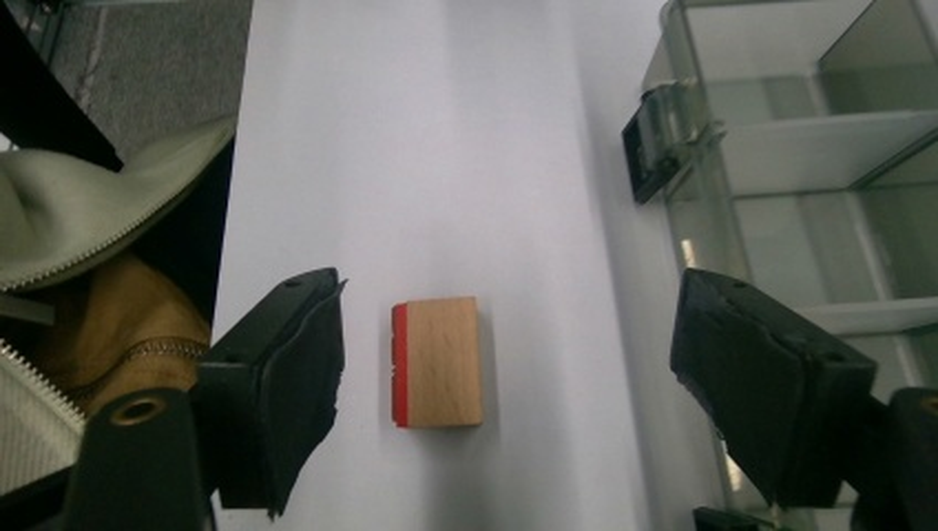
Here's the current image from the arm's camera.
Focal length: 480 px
[request] Would you mind estimating how wide the wooden block is? In cm, please. No need to be exact. Format: JSON
[reply] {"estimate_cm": 2}
[request] Can you tell how far the wooden block is from the camera? In cm, please. No need to be exact. Format: JSON
[reply] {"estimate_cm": 13}
[request] What's the end-to-end length of the wooden block? In cm, please. No need to be exact. Format: JSON
[reply] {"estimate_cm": 3}
